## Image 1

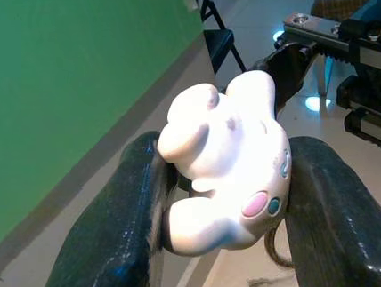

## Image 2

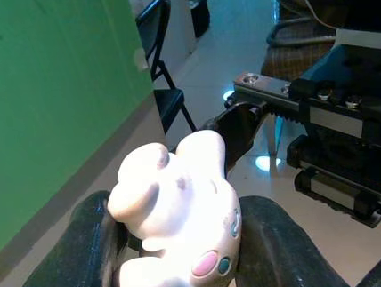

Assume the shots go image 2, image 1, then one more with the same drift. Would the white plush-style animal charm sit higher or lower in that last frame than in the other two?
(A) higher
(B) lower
A

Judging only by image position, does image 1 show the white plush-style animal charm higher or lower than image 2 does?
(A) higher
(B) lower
A

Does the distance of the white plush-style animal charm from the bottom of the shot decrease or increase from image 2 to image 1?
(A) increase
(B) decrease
A

